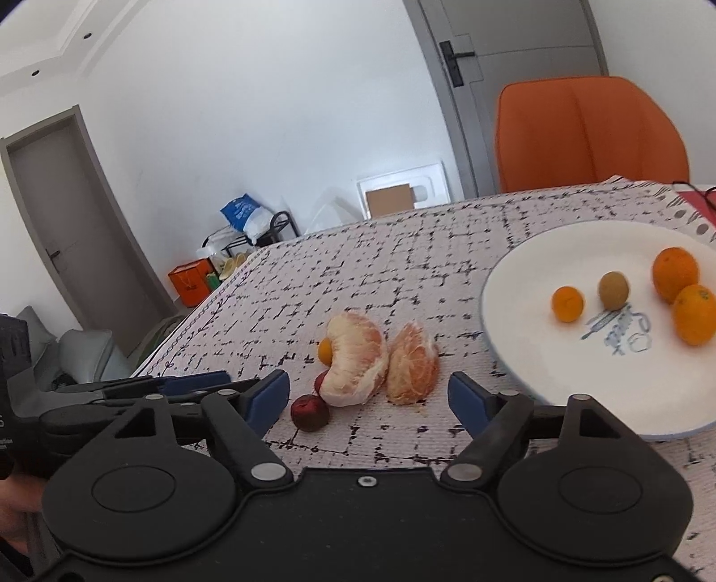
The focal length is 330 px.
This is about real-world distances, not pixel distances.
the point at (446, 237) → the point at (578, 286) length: 18 cm.
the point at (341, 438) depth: 20 cm.
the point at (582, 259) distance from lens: 23 cm.
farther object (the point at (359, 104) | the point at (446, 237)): The point at (359, 104).
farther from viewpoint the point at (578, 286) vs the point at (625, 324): The point at (578, 286).
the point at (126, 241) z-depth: 215 cm.
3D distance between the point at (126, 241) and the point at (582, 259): 288 cm.
